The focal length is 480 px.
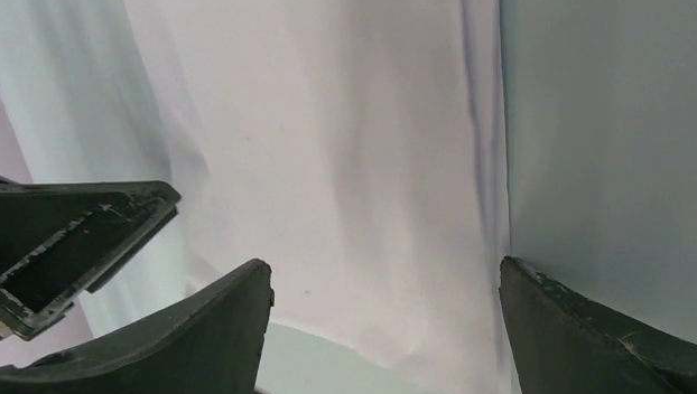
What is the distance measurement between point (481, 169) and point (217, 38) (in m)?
0.145

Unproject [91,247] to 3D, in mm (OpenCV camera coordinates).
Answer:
(-119, 24, 233)

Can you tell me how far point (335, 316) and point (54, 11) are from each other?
32.3 cm

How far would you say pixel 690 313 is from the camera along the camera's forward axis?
0.111m

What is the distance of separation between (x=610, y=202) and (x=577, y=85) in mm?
31

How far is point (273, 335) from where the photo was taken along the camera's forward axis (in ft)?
0.898

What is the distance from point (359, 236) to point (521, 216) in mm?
73

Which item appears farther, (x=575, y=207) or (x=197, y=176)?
(x=197, y=176)

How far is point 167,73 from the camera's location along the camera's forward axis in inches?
10.78

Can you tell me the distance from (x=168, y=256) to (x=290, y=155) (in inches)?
7.38

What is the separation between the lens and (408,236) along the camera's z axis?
0.174 metres

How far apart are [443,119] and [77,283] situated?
7.21 inches

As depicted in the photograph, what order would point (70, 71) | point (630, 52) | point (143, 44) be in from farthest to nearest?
point (70, 71), point (143, 44), point (630, 52)

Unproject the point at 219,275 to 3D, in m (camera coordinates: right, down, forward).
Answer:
(-0.078, 0.048, 0.298)

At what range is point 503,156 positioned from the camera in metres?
0.137

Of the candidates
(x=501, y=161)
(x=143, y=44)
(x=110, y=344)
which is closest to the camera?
(x=110, y=344)

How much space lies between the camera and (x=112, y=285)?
494 millimetres

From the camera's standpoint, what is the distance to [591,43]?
4.40 inches

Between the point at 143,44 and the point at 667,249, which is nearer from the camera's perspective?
the point at 667,249

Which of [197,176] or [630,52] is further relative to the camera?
[197,176]

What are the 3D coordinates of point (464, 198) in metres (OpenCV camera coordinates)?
(0.037, 0.001, 0.151)

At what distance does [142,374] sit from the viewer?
7.3 centimetres

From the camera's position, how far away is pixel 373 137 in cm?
17.2
